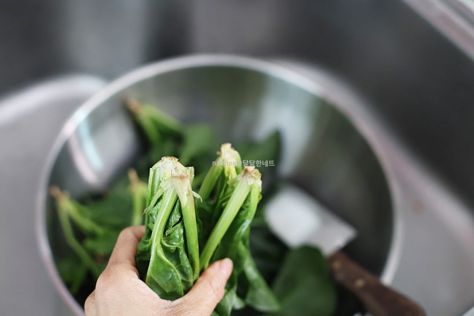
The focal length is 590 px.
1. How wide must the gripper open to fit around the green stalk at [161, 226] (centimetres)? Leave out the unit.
0.8
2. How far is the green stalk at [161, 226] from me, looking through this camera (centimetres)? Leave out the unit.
47.8
